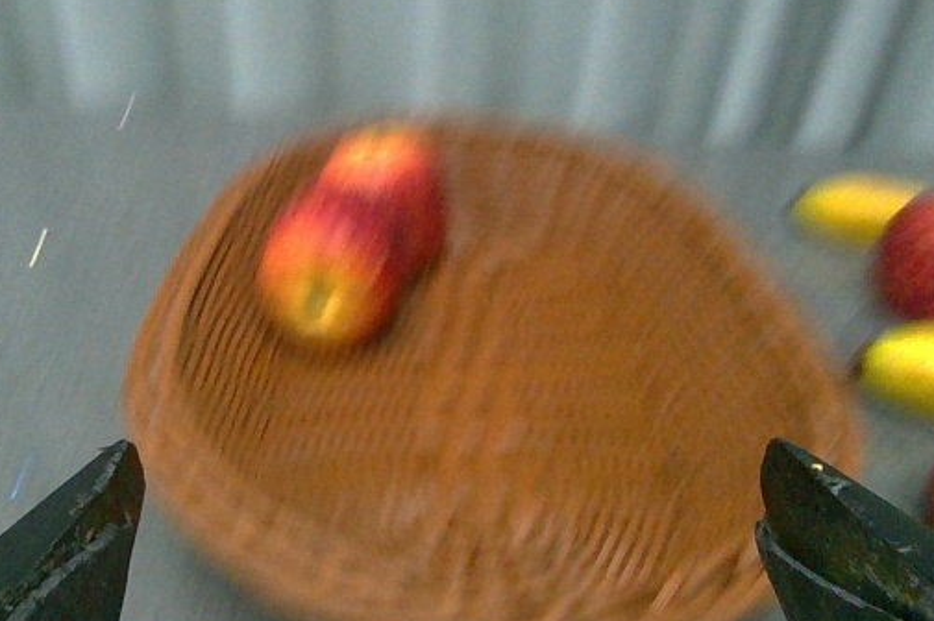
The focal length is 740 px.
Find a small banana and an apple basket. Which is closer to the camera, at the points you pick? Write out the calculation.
Small banana: pixel (912, 365), depth ~ 32.4 cm
Apple basket: pixel (502, 494), depth ~ 26.6 cm
Compare the depths: 26.6 < 32.4
Closer to the camera: apple basket
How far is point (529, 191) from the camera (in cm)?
43.4
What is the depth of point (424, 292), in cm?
38.2
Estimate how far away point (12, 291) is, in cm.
39.6
